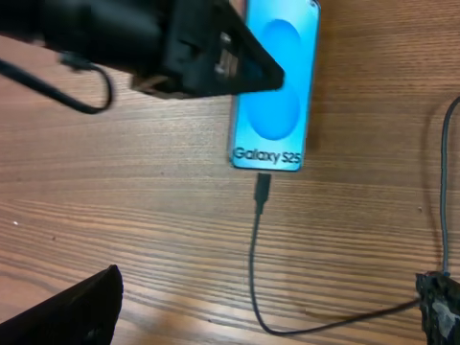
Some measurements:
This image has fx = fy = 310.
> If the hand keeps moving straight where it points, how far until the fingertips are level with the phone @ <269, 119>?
The phone @ <269, 119> is 202 millimeters ahead.
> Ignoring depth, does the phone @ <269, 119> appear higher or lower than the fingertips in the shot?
In the shot, the phone @ <269, 119> appears higher than the fingertips.
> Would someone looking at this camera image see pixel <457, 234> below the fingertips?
No.
